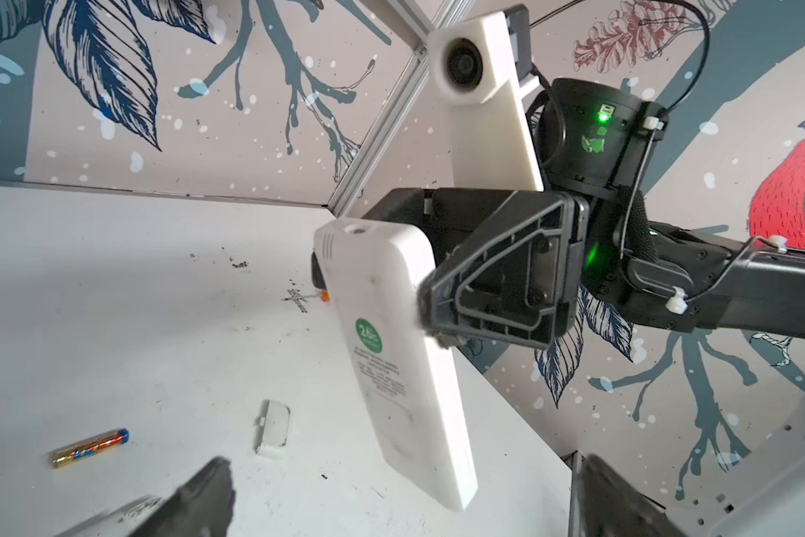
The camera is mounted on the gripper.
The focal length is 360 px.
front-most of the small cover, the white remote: The white remote
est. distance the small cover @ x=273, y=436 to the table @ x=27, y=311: 230 millimetres
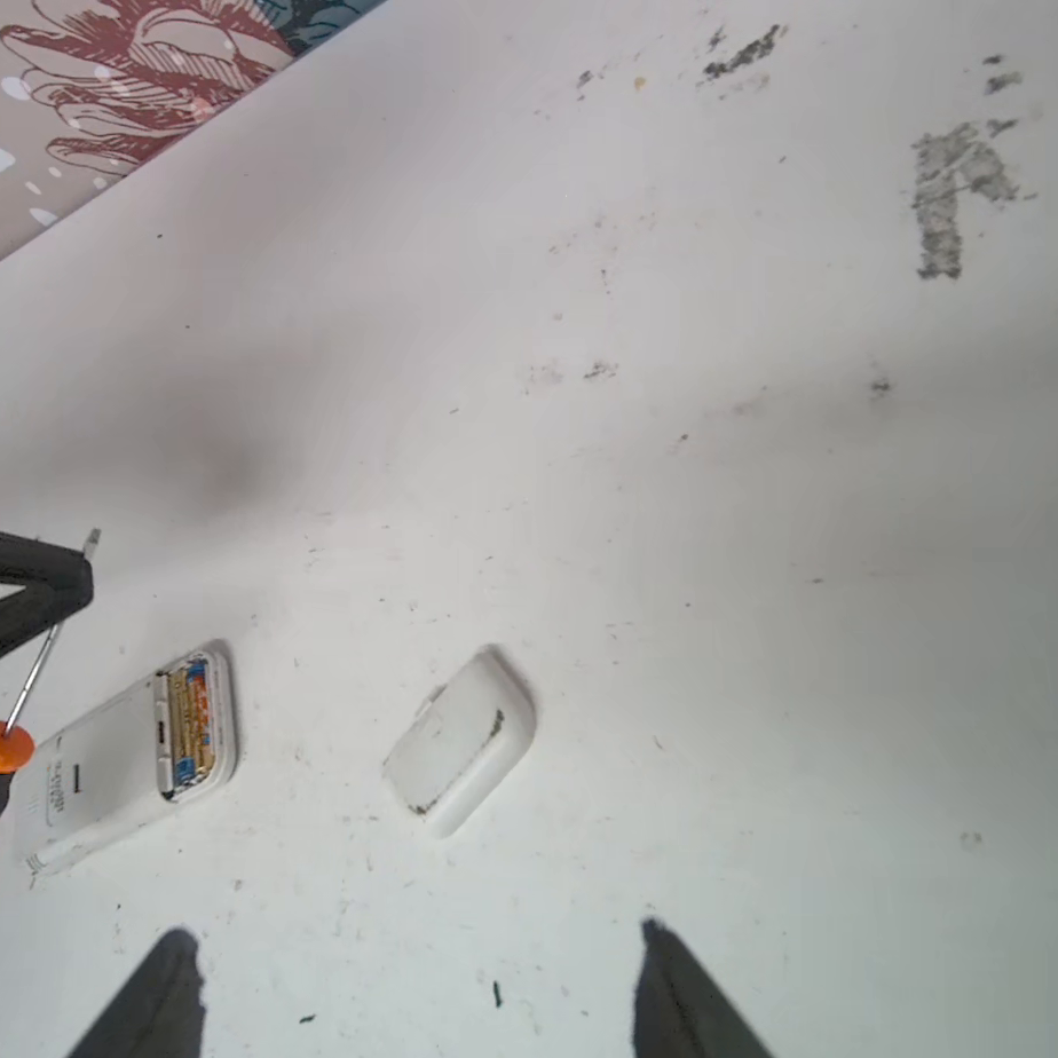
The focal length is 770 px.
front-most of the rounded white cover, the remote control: The rounded white cover
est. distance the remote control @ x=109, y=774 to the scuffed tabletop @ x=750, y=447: 275 millimetres
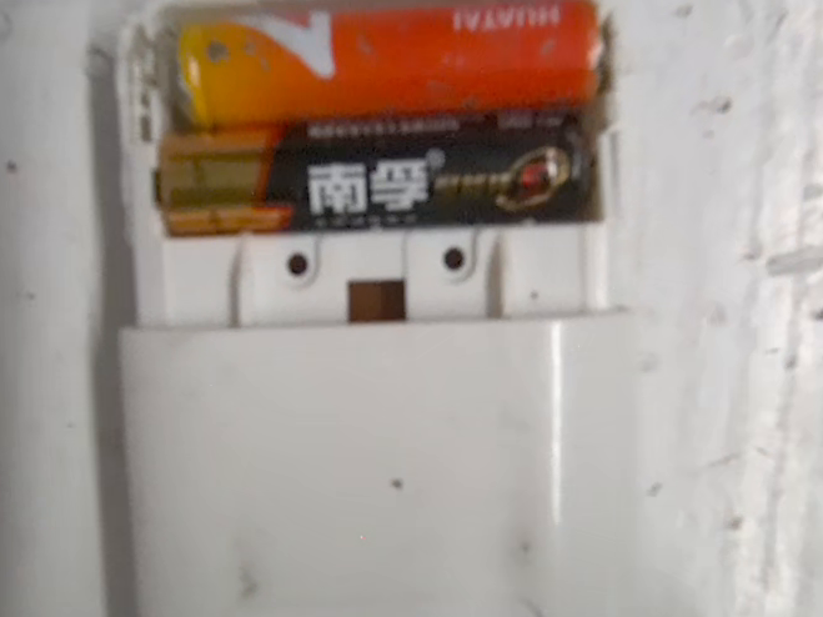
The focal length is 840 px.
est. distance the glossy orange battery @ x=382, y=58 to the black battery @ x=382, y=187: 12 millimetres
